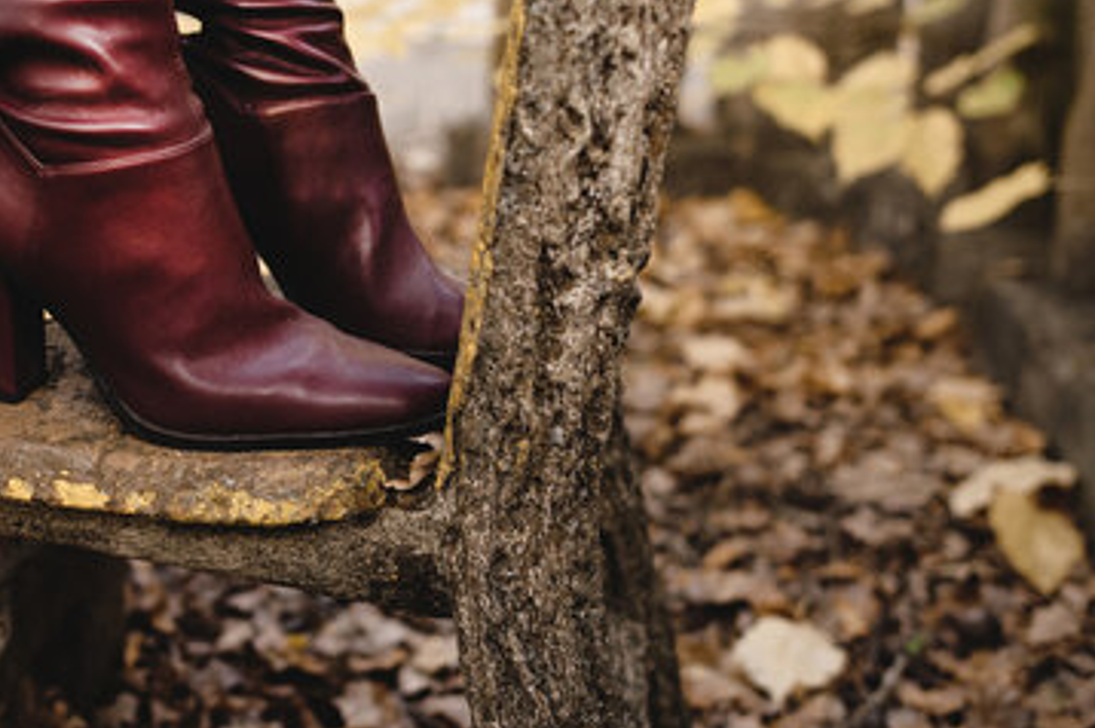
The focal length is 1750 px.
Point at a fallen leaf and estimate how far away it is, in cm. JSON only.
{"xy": [1007, 481], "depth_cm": 148.1}
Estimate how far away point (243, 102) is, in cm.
88.6
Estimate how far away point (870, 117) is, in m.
2.000
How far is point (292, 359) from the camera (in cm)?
79.9
